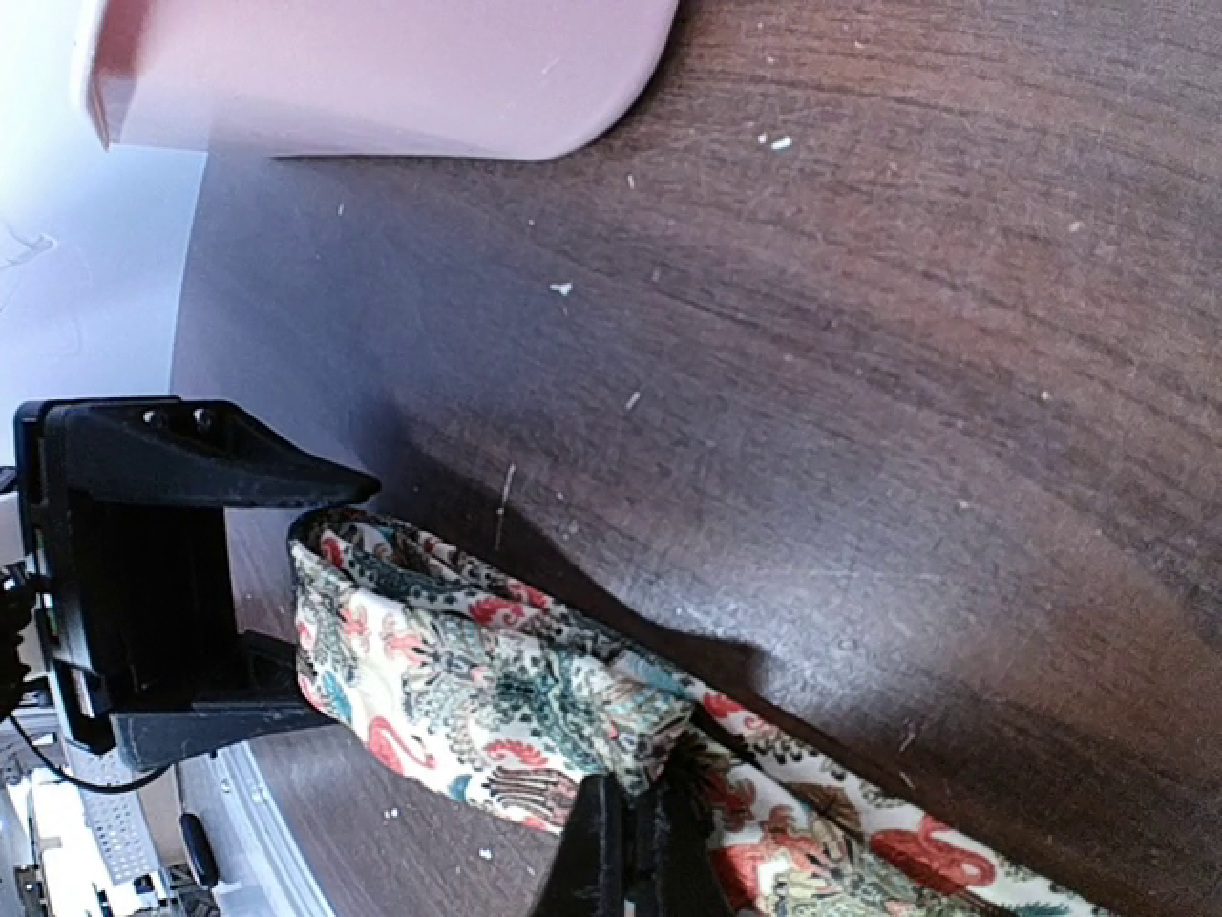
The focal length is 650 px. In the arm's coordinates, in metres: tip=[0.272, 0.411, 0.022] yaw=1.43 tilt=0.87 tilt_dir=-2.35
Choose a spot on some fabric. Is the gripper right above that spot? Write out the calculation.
Fabric: pixel (478, 686)
Spot straight below the gripper: (665, 785)
Gap right in the picture: about -0.022 m
Gap up in the picture: about 0.018 m
Picture right, in the arm's axes = (cos(yaw), sin(yaw)) = (cos(1.43), sin(1.43)) = (0.140, 0.990)
Picture up, in the arm's axes = (-sin(yaw), cos(yaw)) = (-0.990, 0.140)
Move = gap right * picture right + gap up * picture up = -0.022 * (0.140, 0.990) + 0.018 * (-0.990, 0.140) = (-0.021, -0.019) m
New position = tip + move = (0.272, 0.411) + (-0.021, -0.019) = (0.251, 0.392) m
Distance to move = sqrt((-0.021)^2 + (-0.019)^2) = 0.028 m
Lined up (within 0.02 m)? 0.028 >= 0.02, so no
